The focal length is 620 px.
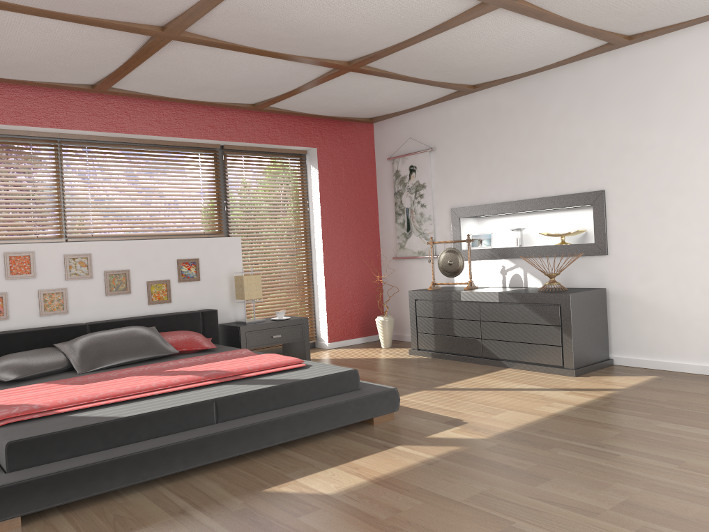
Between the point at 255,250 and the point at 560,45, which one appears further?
the point at 255,250

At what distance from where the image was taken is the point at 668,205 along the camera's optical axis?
4469 mm

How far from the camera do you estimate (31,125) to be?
187 inches

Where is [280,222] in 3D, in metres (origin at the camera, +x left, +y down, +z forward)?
(0.76, -0.44, 6.36)

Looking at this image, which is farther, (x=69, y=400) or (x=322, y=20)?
(x=322, y=20)

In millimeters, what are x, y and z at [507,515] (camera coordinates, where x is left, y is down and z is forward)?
(-561, 916, 2271)

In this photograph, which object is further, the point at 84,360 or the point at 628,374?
the point at 628,374

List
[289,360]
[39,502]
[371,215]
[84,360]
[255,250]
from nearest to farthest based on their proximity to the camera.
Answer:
[39,502] < [289,360] < [84,360] < [255,250] < [371,215]

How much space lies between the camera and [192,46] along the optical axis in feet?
13.0

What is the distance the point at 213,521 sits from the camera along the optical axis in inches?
93.1

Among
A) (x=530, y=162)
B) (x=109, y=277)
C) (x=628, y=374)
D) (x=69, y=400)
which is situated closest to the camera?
(x=69, y=400)

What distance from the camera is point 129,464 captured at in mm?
2647

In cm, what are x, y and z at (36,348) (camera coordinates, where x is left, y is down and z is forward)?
(230, 60, 448)

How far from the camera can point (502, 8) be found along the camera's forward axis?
3.59 m

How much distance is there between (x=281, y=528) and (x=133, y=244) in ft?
11.3

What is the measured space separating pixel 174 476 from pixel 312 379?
90cm

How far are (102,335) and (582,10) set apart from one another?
374 cm

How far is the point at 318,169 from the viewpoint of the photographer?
643cm

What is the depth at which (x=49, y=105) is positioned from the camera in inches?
190

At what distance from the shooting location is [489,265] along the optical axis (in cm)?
577

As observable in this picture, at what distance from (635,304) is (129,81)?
4177 mm

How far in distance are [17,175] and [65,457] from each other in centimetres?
303

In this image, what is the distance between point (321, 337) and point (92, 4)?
411 centimetres
